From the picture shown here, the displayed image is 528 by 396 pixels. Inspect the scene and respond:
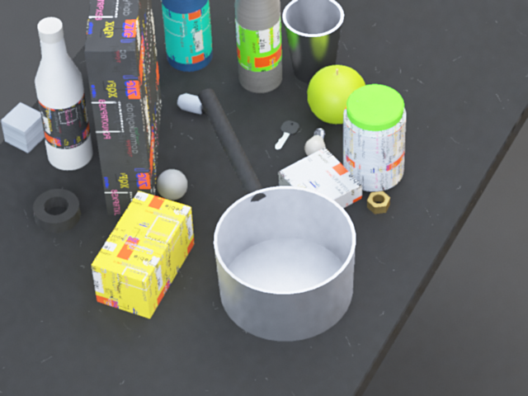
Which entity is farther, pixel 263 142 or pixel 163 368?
pixel 263 142

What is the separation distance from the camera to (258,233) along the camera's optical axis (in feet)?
7.444

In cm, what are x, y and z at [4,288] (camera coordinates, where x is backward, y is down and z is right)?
(-225.0, 11.3, -32.4)

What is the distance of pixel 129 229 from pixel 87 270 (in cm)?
9.3

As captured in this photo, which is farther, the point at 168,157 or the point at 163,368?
the point at 168,157

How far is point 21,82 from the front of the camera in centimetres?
336.5

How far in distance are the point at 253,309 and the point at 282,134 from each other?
34.5 centimetres

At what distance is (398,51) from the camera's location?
2514mm

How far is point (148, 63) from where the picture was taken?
7.489ft

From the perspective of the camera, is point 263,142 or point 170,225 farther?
point 263,142

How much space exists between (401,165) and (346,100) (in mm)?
120

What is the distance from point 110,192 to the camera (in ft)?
7.522

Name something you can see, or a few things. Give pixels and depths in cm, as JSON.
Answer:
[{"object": "plug", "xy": [190, 104], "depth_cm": 243.1}]

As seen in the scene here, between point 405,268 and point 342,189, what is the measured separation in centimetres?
13.7

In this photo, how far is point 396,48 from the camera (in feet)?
8.263

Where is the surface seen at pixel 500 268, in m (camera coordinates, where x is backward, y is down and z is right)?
(-3.031, 0.119, 0.398)

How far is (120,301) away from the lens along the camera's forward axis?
7.249 ft

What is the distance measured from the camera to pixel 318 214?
2237 mm
